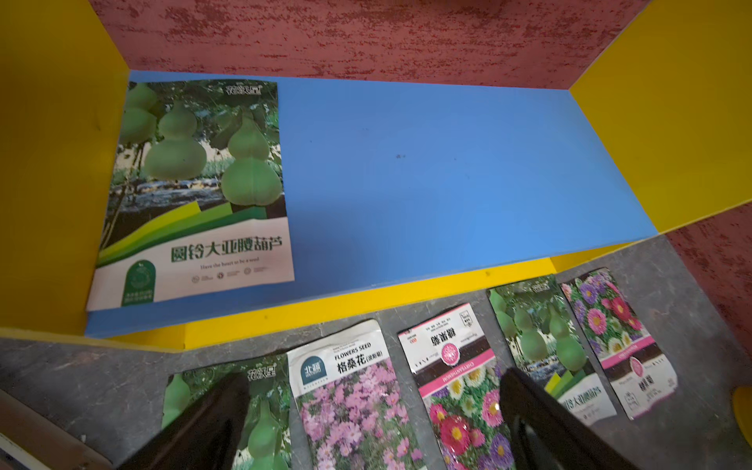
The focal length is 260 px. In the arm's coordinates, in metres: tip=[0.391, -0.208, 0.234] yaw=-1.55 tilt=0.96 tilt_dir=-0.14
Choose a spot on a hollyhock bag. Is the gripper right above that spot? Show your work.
Hollyhock bag: pixel (343, 379)
Spot straight below the gripper: (331, 378)
Error right in the picture ≈ 0.014 m
Error up in the picture ≈ 0.000 m
Picture right, in the arm's axes = (cos(yaw), sin(yaw)) = (cos(-1.55), sin(-1.55)) = (0.021, -1.000)
Picture up, in the arm's axes = (-sin(yaw), cos(yaw)) = (1.000, 0.021)
Move = error right × picture right + error up × picture up = 0.014 × (0.021, -1.000) + 0.000 × (1.000, 0.021) = (0.000, -0.014) m
Target = tip + move = (0.391, -0.208) + (0.000, -0.014) = (0.391, -0.222) m
Distance to move = √(0.000² + (-0.014)²) = 0.014 m
Lined up (within 0.02 m)? 0.014 < 0.02, so yes
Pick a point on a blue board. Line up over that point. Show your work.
Blue board: pixel (440, 180)
Spot straight below the gripper: (331, 378)
Error right in the picture ≈ 0.079 m
Error up in the picture ≈ 0.151 m
Picture right, in the arm's axes = (cos(yaw), sin(yaw)) = (cos(-1.55), sin(-1.55)) = (0.021, -1.000)
Picture up, in the arm's axes = (-sin(yaw), cos(yaw)) = (1.000, 0.021)
Move = error right × picture right + error up × picture up = 0.079 × (0.021, -1.000) + 0.151 × (1.000, 0.021) = (0.153, -0.076) m
Target = tip + move = (0.391, -0.208) + (0.153, -0.076) = (0.544, -0.284) m
Distance to move = √(0.153² + (-0.076)²) = 0.171 m
Lined up to begin with (within 0.02 m)? 0.171 ≥ 0.02, so no
